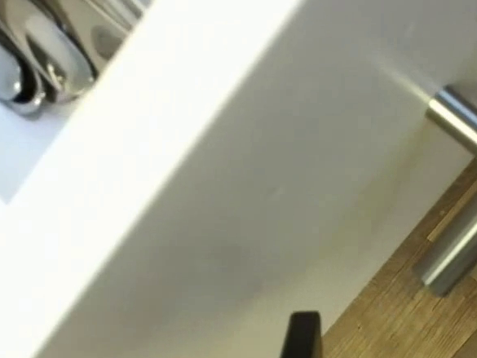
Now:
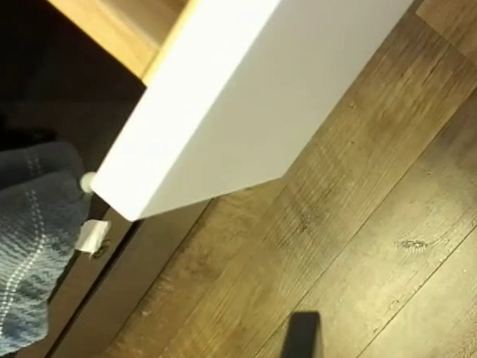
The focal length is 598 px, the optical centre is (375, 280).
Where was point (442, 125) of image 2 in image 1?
[455, 350]
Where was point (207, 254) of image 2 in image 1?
out of view
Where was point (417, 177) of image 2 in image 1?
out of view
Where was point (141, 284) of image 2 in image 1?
out of view
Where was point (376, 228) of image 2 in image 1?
out of view
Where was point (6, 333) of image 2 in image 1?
out of view
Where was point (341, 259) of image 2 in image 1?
out of view
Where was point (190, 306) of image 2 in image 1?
out of view
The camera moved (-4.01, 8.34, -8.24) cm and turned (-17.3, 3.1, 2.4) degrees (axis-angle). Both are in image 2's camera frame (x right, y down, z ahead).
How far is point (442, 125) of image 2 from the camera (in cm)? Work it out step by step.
Same point in image 1: (455, 350)
Lens distortion: small
Without the rotation = (455, 350) rotated by (17.3, -3.1, -2.4) degrees = (422, 165)
Parallax in y = 165 - 125 = 40 px
Pixels from centre = 165 - 280 = -115 px
Depth = (focal length × move down - pixels from centre × move ahead) / parallax = (598 × 8.34 - (-115) × (-8.24)) / 40 = (4987.32 - 947.6) / 40 = 4039.72 / 40 = 101.0 cm
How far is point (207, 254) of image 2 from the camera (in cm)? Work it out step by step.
Same point in image 1: out of view, so can't triangulate
Estimated depth ≈ 114.9 cm
